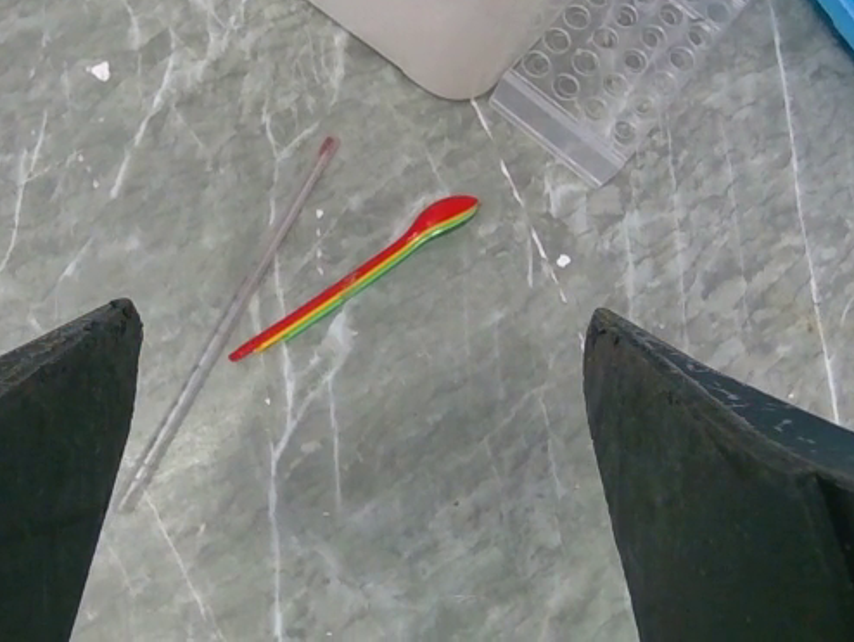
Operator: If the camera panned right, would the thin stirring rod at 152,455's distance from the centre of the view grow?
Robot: yes
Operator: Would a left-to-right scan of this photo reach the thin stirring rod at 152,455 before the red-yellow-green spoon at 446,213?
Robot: yes
